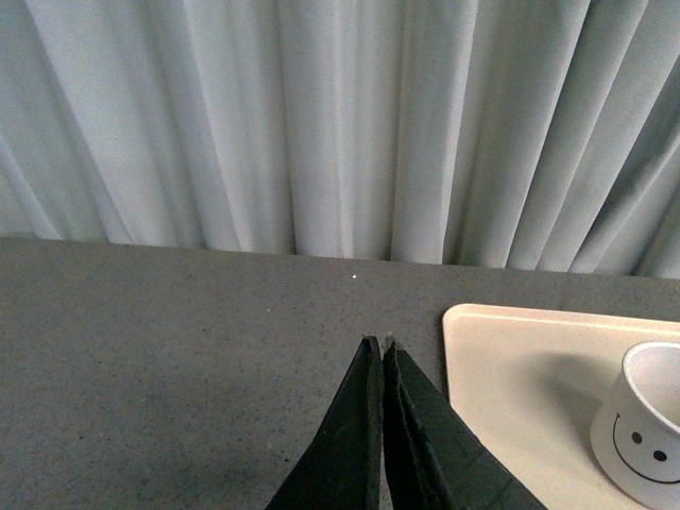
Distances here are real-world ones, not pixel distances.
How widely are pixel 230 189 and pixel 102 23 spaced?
0.214 metres

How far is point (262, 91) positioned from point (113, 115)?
17.8 cm

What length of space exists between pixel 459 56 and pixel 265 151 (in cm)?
25.0

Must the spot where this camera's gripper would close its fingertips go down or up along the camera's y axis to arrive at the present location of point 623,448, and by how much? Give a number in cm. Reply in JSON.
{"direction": "down", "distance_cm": 11.0}

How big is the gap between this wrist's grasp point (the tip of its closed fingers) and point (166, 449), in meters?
0.303

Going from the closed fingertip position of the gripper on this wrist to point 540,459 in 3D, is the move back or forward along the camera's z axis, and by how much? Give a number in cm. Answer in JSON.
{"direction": "forward", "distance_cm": 22.6}

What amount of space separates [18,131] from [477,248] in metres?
0.598

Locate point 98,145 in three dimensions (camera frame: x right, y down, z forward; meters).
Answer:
(-0.283, -0.136, 0.494)

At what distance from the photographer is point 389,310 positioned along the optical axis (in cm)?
48.6

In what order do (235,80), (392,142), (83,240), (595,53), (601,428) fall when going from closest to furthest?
1. (601,428)
2. (595,53)
3. (235,80)
4. (392,142)
5. (83,240)

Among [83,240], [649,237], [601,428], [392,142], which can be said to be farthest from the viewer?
[83,240]

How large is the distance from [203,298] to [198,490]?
243mm

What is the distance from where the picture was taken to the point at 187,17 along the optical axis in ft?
1.334

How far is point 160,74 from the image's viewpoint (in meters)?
0.479

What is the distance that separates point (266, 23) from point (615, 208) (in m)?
0.442

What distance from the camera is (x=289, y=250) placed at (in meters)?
0.610

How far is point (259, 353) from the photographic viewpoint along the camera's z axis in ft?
1.400

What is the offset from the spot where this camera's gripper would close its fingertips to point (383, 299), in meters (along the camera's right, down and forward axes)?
(0.043, 0.024, 0.405)

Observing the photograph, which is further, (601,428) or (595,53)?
(595,53)

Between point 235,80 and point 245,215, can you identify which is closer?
point 235,80

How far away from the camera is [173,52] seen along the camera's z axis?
1.430ft

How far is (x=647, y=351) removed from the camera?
0.313 meters

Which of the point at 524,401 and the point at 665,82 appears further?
the point at 665,82

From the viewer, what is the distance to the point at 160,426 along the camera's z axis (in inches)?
13.89

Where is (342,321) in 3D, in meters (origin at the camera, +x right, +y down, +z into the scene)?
(0.004, 0.067, 0.471)

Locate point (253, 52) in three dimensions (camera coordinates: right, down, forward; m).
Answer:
(-0.094, -0.228, 0.461)

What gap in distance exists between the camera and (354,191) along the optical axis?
0.536 m
